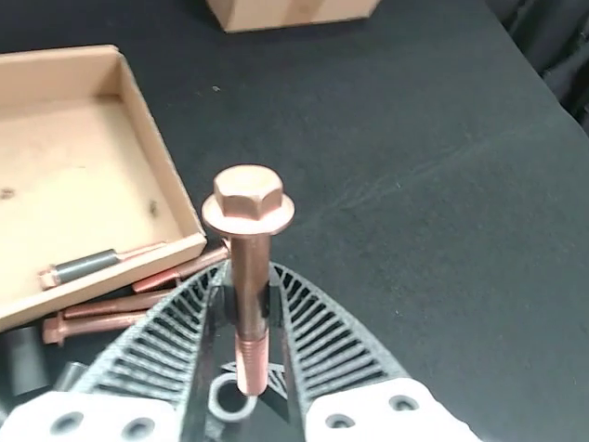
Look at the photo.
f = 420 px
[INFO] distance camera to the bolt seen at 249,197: 10.0 centimetres
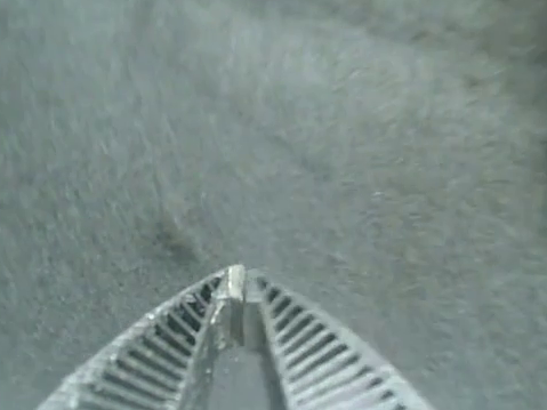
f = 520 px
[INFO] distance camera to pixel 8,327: 14.5 centimetres
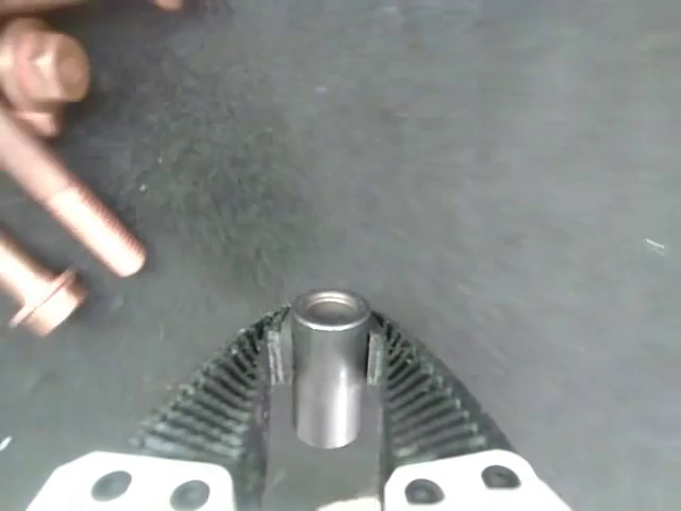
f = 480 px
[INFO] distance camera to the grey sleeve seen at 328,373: 11.5 centimetres
